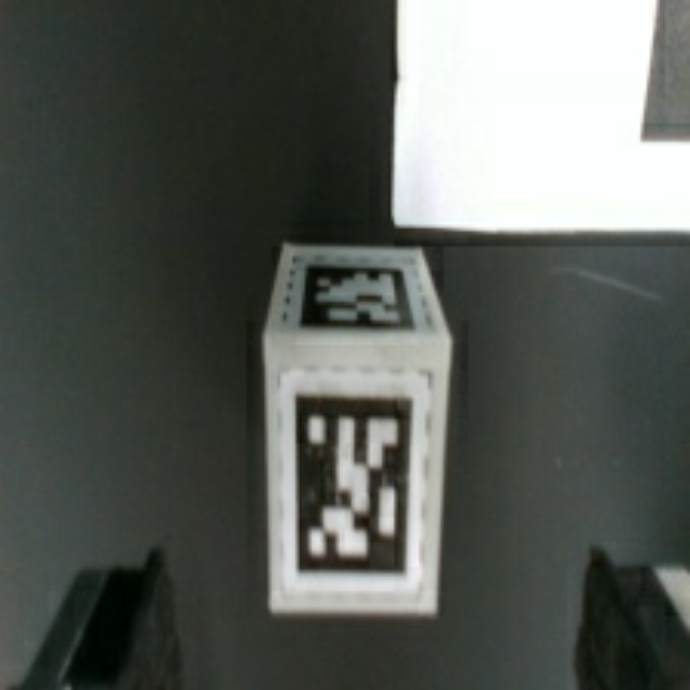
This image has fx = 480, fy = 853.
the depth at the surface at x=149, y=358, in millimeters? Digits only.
113
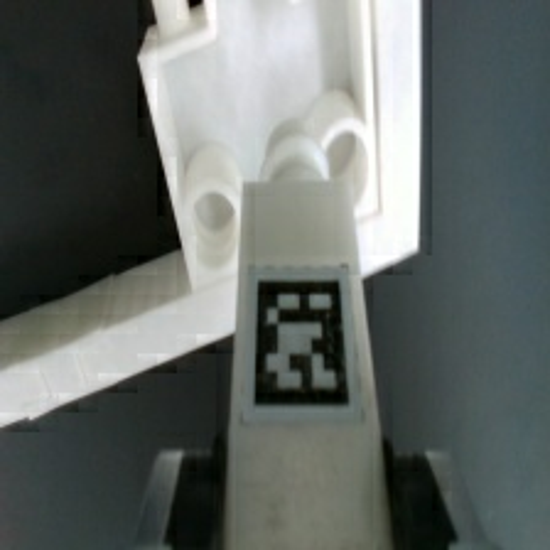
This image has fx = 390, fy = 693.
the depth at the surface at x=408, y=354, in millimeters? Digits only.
276
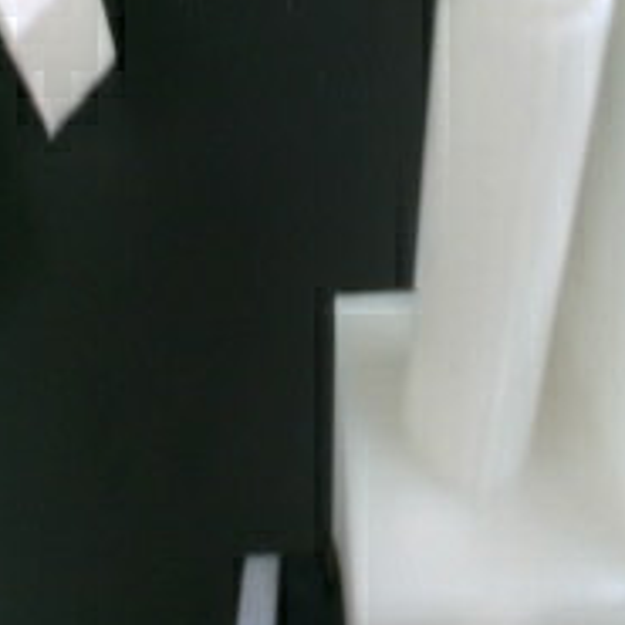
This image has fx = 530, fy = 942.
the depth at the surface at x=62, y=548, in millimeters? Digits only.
170
